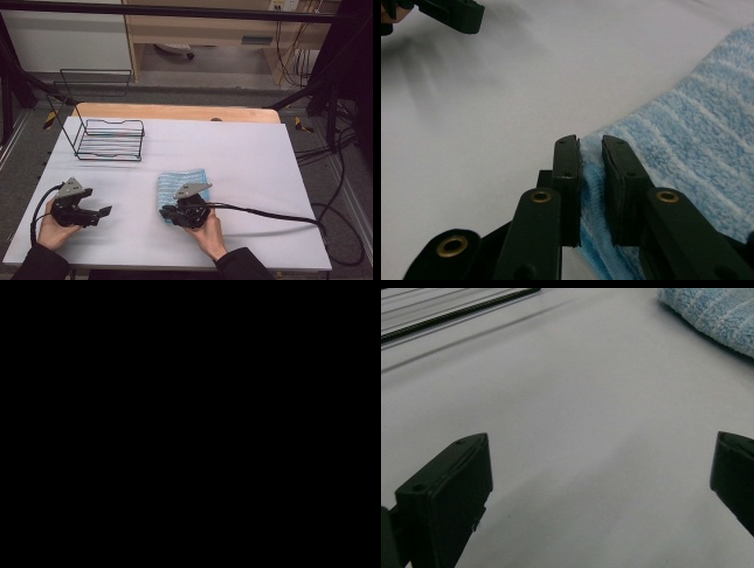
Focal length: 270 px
Can you tell me which is farther away, the point at (601, 517) or the point at (728, 365)?
The point at (728, 365) is further.
Can you tell me which is farther away, the point at (519, 524) or the point at (551, 411)?
The point at (551, 411) is further.
Can you tell me which is farther away, the point at (437, 448) or the point at (708, 389)?
The point at (708, 389) is further.
